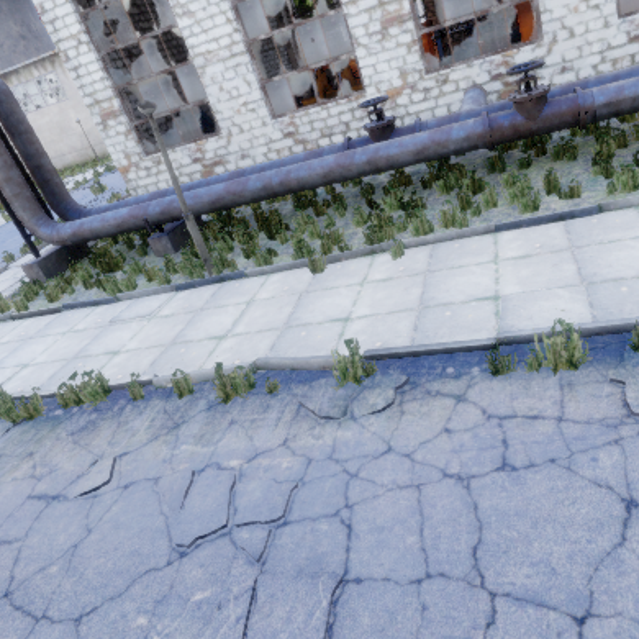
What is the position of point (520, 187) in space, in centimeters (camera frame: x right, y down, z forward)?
(359, -235, 896)

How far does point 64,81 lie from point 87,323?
3667cm

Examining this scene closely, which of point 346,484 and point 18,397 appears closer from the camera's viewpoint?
point 346,484

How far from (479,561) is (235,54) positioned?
14.1m

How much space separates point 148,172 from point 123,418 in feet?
39.0

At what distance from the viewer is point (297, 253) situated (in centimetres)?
952

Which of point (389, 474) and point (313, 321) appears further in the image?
point (313, 321)

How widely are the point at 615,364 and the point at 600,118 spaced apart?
5885mm

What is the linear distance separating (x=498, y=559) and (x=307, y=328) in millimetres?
4264

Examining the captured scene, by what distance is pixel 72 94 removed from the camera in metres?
39.6

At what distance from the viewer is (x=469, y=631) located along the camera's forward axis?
3.29m

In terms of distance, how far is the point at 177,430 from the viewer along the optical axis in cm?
627

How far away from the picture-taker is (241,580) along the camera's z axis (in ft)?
13.7

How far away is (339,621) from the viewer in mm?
3646

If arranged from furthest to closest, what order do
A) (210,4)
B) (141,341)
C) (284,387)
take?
(210,4), (141,341), (284,387)

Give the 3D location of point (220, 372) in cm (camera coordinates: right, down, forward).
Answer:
(-112, 60, 618)

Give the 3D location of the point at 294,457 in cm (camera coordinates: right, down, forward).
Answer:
(-22, 132, 518)

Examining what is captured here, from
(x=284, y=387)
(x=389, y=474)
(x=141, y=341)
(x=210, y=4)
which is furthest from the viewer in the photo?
(x=210, y=4)

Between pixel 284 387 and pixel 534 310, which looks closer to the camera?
pixel 534 310

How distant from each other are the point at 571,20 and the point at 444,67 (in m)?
3.05

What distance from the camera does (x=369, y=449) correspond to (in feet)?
16.1

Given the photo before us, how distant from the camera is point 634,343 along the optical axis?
4.59 metres

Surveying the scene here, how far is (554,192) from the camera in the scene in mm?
8472
